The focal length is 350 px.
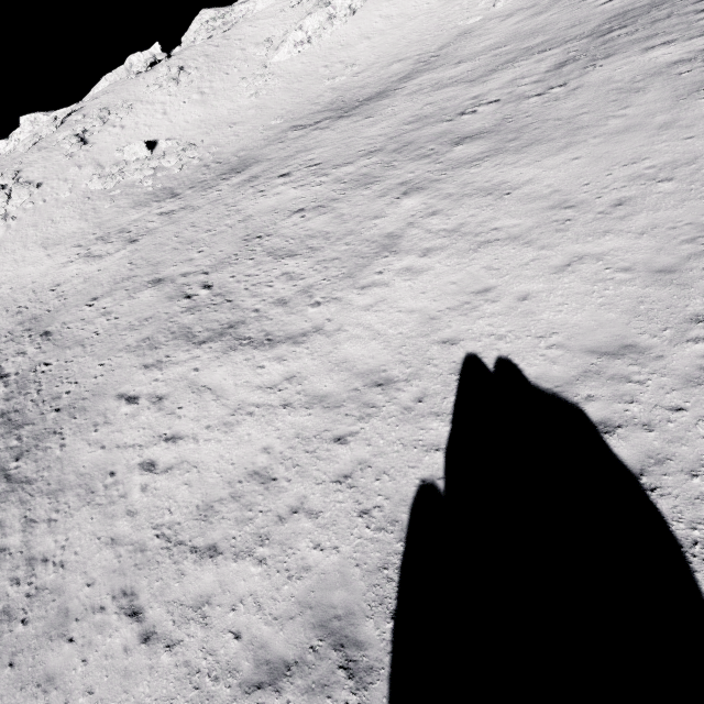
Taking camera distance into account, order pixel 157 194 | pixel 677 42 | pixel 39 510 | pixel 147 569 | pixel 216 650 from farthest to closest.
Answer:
pixel 157 194 → pixel 677 42 → pixel 39 510 → pixel 147 569 → pixel 216 650

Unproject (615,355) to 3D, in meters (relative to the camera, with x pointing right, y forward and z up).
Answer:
(5.92, 7.91, -0.09)

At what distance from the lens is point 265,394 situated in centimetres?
1140

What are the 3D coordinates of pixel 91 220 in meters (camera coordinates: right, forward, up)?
(-21.72, 29.39, 10.98)

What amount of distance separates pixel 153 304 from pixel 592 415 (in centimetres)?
1801

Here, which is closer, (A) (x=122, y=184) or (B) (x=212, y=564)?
(B) (x=212, y=564)

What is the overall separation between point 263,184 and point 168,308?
36.0 ft

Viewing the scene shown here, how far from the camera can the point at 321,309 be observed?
1306cm

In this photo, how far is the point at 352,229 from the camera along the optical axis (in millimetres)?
15539

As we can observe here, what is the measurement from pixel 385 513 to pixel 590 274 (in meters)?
8.19

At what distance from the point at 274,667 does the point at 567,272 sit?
11524mm

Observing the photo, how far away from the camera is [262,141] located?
30016 millimetres

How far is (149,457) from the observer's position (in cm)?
1123

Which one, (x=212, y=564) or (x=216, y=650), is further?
(x=212, y=564)

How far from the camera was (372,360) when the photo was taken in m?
10.9

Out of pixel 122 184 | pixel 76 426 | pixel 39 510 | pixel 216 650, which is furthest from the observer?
pixel 122 184

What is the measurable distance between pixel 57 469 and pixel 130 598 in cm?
620

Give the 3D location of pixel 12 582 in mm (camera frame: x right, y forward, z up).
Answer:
(-9317, 9664, -6327)

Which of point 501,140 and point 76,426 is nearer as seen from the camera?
point 76,426

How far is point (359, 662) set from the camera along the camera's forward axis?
6.20 meters

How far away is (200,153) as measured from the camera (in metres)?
31.9

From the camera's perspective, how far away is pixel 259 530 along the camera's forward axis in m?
8.55

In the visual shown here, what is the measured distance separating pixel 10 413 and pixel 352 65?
126 feet
